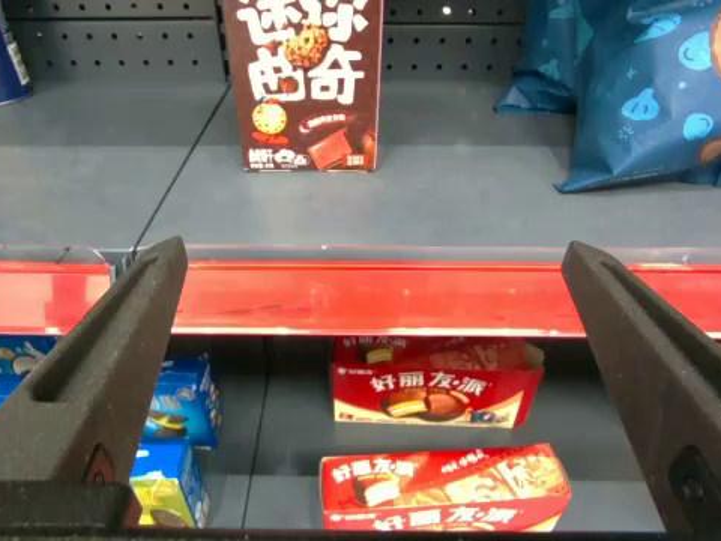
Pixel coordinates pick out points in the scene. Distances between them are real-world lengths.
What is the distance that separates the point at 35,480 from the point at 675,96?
1.134 feet

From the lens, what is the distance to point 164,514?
471 mm

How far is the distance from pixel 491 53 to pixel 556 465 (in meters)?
0.423

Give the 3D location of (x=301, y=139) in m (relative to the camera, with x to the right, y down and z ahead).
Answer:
(-0.040, -0.090, 0.337)

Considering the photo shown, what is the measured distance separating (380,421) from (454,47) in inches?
18.84

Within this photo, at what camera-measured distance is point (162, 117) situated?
42.9 centimetres

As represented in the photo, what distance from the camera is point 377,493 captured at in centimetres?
48.7

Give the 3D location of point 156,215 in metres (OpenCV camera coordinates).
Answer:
(-0.126, -0.034, 0.302)

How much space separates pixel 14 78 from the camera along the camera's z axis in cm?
44.1

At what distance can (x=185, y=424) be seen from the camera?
0.618 metres

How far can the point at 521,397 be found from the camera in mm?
639

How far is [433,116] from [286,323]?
0.820 ft

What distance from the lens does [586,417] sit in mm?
690

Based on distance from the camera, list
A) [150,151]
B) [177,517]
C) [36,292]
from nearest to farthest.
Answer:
[36,292]
[150,151]
[177,517]

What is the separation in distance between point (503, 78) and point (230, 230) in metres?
0.357

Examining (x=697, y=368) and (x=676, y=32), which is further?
(x=676, y=32)

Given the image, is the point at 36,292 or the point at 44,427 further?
the point at 36,292

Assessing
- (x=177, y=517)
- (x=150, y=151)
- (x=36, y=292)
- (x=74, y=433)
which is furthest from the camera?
(x=177, y=517)

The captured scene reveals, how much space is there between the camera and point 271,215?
0.988 ft

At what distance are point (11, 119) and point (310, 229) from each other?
32.2 centimetres

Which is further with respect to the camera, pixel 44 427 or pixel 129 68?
pixel 129 68

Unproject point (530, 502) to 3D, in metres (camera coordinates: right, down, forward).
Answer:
(0.167, 0.227, 0.486)

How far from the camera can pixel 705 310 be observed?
27.4cm
